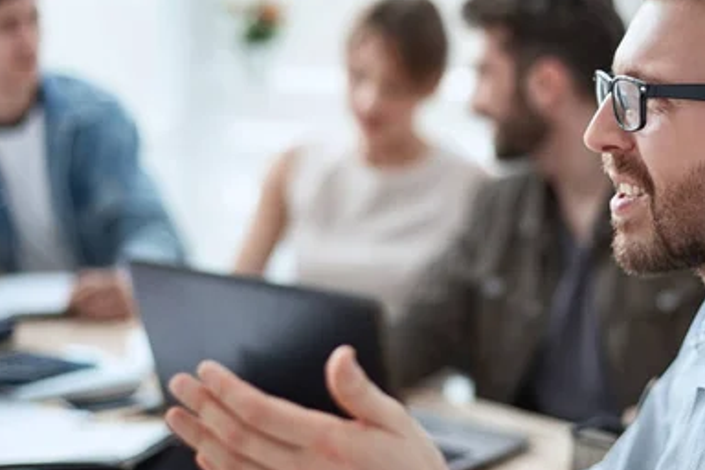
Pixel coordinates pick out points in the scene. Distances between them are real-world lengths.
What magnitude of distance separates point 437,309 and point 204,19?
2104mm

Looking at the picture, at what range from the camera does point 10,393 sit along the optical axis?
1928mm

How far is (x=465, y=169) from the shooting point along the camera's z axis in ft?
9.12

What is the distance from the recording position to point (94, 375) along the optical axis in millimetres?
2024

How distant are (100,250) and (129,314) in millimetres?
468

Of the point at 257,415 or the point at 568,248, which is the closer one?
the point at 257,415

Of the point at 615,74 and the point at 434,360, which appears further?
the point at 434,360

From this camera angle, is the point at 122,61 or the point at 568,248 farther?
the point at 122,61

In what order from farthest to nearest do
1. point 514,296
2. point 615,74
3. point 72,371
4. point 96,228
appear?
point 96,228 > point 514,296 > point 72,371 > point 615,74

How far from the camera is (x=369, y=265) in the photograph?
2.78 meters

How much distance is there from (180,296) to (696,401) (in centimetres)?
70

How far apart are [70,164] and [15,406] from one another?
1.11m

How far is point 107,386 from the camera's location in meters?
1.97

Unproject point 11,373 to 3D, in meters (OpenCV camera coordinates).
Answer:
(-0.52, 0.21, 1.95)

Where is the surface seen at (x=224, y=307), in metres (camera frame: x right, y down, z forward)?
(-0.16, 0.09, 1.56)

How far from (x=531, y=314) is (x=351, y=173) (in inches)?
27.1

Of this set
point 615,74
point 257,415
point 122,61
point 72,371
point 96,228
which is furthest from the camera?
point 122,61

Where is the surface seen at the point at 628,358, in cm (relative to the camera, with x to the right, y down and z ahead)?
(50, 23, 225)

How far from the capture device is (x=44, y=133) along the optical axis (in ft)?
9.25

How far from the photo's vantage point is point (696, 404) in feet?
3.97

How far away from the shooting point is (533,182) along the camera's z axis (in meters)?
2.45

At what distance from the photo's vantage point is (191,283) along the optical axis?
1.61 m

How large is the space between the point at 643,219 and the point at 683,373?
21 cm
